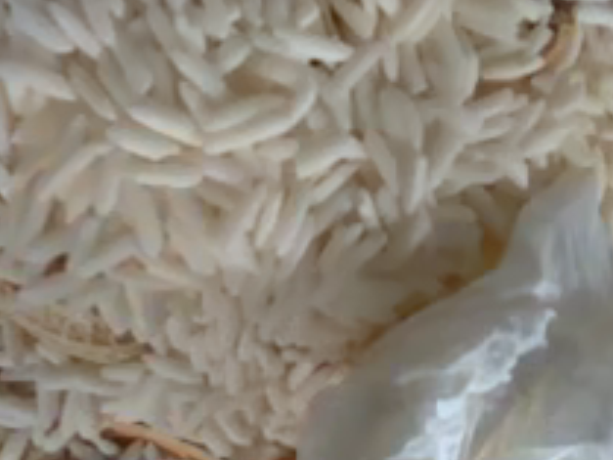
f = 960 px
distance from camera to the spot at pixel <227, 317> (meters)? Somewhere near 0.092 meters.
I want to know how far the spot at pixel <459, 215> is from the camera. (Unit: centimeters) It's 9.2 centimeters away.
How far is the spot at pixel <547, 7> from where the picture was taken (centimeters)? Approximately 8.9 centimeters.
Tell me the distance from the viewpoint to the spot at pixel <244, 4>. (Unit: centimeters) Estimated at 8.4 centimeters.
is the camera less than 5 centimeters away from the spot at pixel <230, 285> no
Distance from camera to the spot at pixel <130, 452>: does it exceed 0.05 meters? yes
